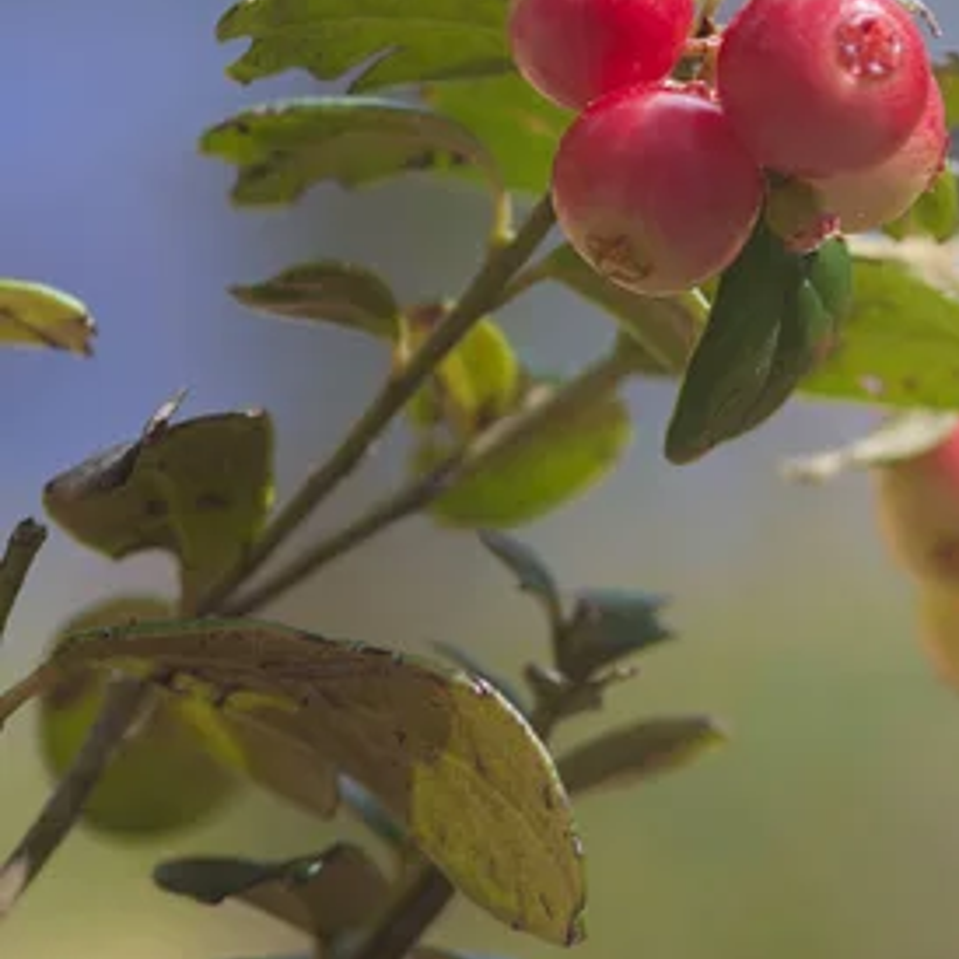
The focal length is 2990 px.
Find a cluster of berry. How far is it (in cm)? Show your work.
Position in the image: (726, 110)
Endpoints: (516, 57), (943, 155)
Size in the image = √((943 - 516)² + (155 - 57)²) = 438 px
Real size ≈ 1.6 cm
Distance = focal length · real size / size in the image = 2990 · 1.6 / 438 = 10.9 cm
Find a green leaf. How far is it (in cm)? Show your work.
Position in the image: (376, 19)
Endpoints: (218, 29), (505, 12)
Size in the image = √((505 - 218)² + (29 - 12)²) = 288 px
Real size ≈ 1.2 cm
Distance = focal length · real size / size in the image = 2990 · 1.2 / 288 = 12.5 cm
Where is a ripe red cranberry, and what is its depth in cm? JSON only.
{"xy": [824, 75], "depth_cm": 10.6}
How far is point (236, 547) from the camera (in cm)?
12.7
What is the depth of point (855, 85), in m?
0.106
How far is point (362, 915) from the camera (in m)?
0.132
